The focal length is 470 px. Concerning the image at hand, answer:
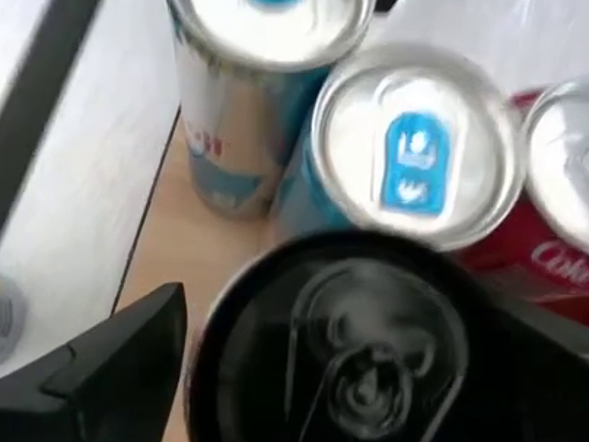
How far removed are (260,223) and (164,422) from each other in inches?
5.94

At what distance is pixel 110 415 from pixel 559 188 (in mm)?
122

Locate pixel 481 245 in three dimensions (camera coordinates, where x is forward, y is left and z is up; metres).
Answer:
(0.143, -0.056, -0.007)

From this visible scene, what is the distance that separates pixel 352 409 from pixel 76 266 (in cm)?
22.6

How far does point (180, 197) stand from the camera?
23.3cm

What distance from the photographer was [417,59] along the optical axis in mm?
117

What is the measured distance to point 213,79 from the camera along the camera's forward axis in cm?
12.5

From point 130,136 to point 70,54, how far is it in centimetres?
19.0

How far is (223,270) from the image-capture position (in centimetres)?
22.6

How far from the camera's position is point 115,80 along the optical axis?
29.4 centimetres

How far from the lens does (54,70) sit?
0.101 m

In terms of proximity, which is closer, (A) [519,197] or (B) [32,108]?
(B) [32,108]

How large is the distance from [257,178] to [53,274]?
150 millimetres

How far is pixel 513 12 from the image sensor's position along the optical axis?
0.358 metres

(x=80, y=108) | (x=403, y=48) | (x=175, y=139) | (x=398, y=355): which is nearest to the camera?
(x=398, y=355)

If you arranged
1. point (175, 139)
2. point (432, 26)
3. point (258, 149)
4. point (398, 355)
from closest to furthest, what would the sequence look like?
point (398, 355)
point (258, 149)
point (175, 139)
point (432, 26)

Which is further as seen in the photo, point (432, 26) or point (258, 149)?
point (432, 26)

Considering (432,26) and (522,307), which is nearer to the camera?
(522,307)

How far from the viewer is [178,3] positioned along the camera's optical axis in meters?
0.113

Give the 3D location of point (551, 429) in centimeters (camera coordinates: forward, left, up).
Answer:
(7.5, -4.0, -3.3)

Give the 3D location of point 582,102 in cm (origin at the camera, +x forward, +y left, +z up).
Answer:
(13.6, -8.1, 3.3)

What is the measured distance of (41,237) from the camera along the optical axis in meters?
0.261

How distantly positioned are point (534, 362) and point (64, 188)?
263 millimetres
